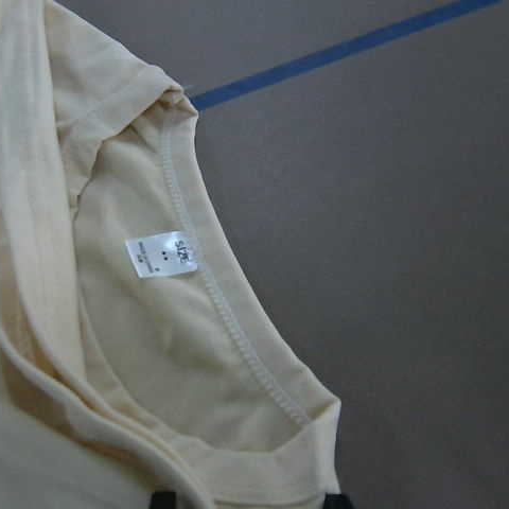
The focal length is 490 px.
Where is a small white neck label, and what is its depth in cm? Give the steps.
Position in the image: (159, 255)
Opposite edges: (133, 260), (192, 249)
Apparent size = √((192 - 133)² + (260 - 249)²) = 60 px
Real size ≈ 2.5 cm
Distance = focal length · real size / apparent size = 490 · 2.5 / 60 = 20.4 cm
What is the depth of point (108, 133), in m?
0.230
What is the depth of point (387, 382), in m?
0.174
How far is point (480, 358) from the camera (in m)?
0.174
